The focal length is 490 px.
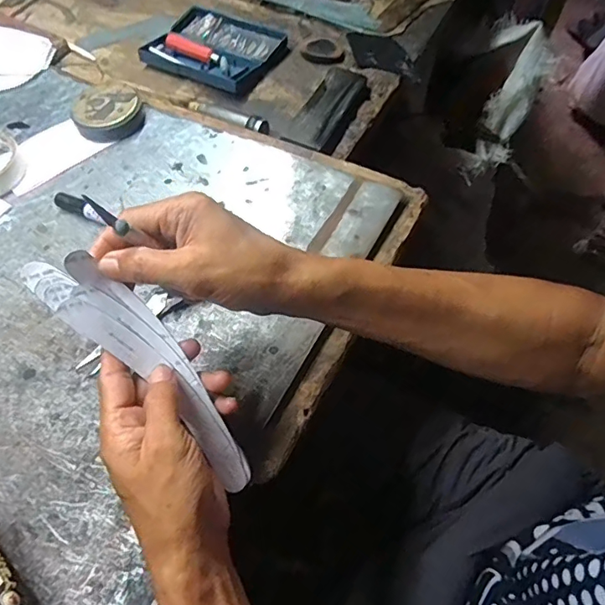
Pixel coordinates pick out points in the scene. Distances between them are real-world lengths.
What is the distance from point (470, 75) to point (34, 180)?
0.855 m

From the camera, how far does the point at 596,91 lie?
1817 millimetres

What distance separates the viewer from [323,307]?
1.069 ft

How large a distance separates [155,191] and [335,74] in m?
0.287

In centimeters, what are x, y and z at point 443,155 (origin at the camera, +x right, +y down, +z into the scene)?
(25.1, -26.2, 87.9)

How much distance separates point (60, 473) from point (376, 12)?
756 millimetres

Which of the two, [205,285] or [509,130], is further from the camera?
[509,130]

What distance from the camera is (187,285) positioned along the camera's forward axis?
29.7 centimetres

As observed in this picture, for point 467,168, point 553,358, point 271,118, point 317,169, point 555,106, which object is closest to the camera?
point 553,358

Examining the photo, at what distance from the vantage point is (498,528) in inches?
19.44

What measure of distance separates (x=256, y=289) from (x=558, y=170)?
1.776 meters

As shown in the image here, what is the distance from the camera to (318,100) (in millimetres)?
609

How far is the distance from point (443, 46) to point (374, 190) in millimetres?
661

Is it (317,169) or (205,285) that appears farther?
(317,169)

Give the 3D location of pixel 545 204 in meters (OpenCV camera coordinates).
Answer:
(0.779, -0.316, 1.586)

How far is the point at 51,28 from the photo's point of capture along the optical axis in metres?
0.721

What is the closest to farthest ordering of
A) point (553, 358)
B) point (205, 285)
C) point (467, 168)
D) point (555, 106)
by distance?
1. point (205, 285)
2. point (553, 358)
3. point (467, 168)
4. point (555, 106)

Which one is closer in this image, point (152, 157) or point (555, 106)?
point (152, 157)

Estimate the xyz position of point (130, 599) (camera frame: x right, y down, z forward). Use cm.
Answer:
(-11.3, 19.6, 32.5)

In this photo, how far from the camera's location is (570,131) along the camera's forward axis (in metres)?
1.781

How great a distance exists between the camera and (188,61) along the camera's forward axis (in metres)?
0.648

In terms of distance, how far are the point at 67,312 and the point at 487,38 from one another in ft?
3.078

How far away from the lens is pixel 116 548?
34.3cm
